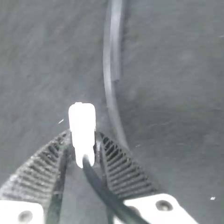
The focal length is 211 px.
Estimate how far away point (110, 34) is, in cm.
15.1
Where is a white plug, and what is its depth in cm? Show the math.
Pixel: (81, 126)
Endpoints: (71, 135), (94, 134)
Size in the image = sqrt((94 - 71)^2 + (135 - 134)^2) = 23 px
Real size ≈ 1.3 cm
Distance from the camera = focal length * real size / size in the image = 211 * 1.3 / 23 = 11.9 cm
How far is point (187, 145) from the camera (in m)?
0.16
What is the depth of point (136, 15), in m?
0.15
